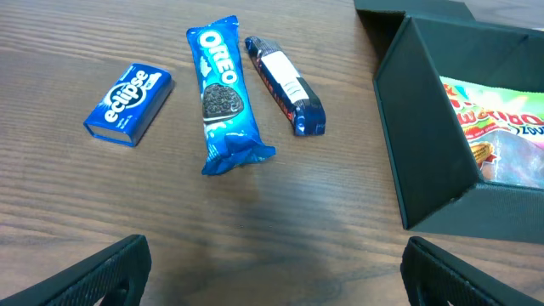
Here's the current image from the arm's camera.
how far is the Oreo pack at [236, 148] off the gripper centerline, left or right?
a) 2.7 cm right b) 2.7 cm left
b) 2.7 cm left
Moving forward 5.8 cm along where it's aimed, does the hand stay short of the Oreo pack at [236, 148]?
a) Yes b) No
a) Yes
